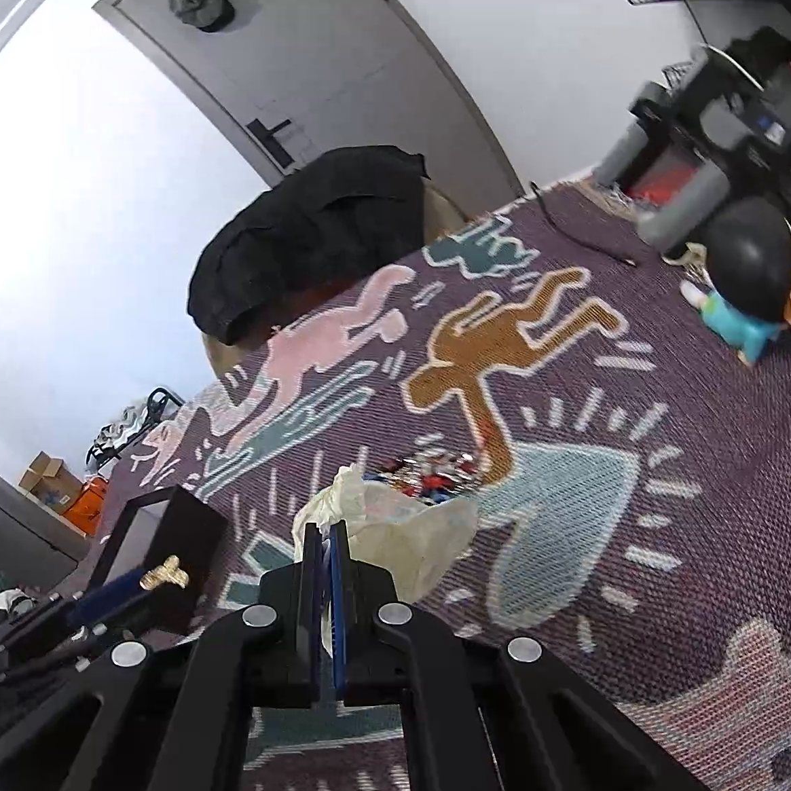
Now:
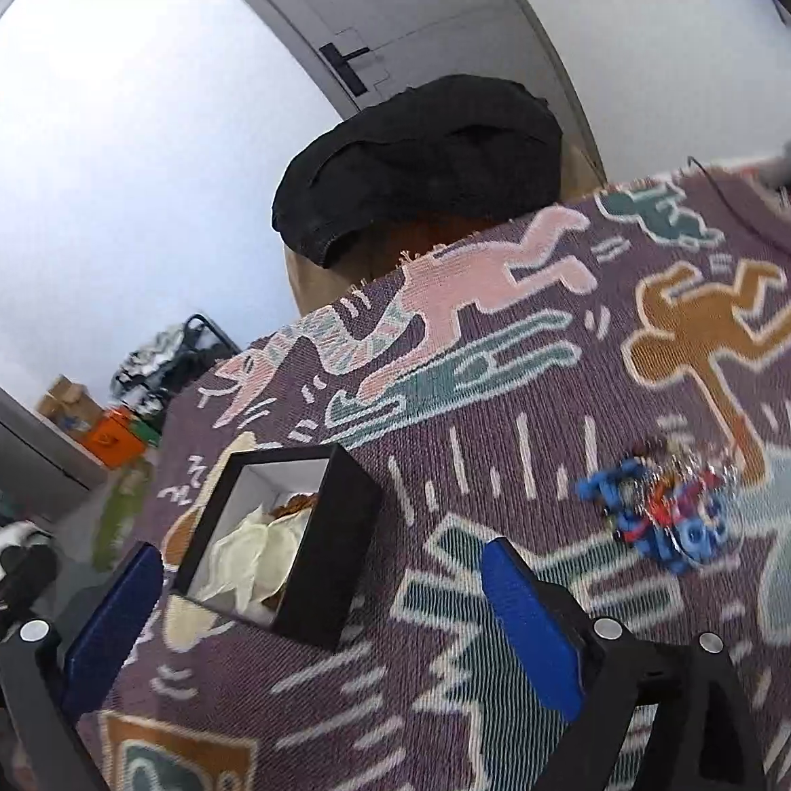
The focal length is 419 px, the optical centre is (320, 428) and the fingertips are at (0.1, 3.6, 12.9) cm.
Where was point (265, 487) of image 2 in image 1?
[153, 522]
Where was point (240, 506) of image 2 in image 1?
[133, 538]
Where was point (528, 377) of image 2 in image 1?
[330, 421]
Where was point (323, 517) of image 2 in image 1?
[165, 534]
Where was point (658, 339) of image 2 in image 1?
[437, 369]
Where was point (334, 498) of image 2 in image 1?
[175, 522]
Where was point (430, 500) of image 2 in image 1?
[251, 523]
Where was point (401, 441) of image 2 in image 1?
[243, 482]
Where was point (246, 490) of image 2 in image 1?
[139, 526]
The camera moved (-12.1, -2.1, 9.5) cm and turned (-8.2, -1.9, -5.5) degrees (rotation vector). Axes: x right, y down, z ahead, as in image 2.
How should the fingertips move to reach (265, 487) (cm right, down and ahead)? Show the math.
Same point in image 1: (153, 522)
Lens distortion: too large to triangulate
Estimated depth ≈ 33.1 cm
Right of the camera = (x - centre x) · depth / focal length = (265 - 320) · 33.1 / 419 = -4.3 cm
Down from the camera = (y - centre y) · depth / focal length = (487 - 428) · 33.1 / 419 = 4.7 cm
From the fingertips = (right, down, depth) - fingertips = (-4.3, 4.7, 33.1) - (0.1, 3.6, 12.9) = (-4.4, 1.1, 20.2) cm
If I closed now, would that point be between the fingertips? no
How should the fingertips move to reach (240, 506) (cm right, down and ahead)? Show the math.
Same point in image 1: (133, 538)
Lens distortion: too large to triangulate
Estimated depth ≈ 31.0 cm
Right of the camera ≈ -6.1 cm
Down from the camera ≈ 5.9 cm
From the fingertips = (right, down, depth) - fingertips = (-6.1, 5.9, 31.0) - (0.1, 3.6, 12.9) = (-6.2, 2.3, 18.1) cm
If I closed now, would that point be between the fingertips? no
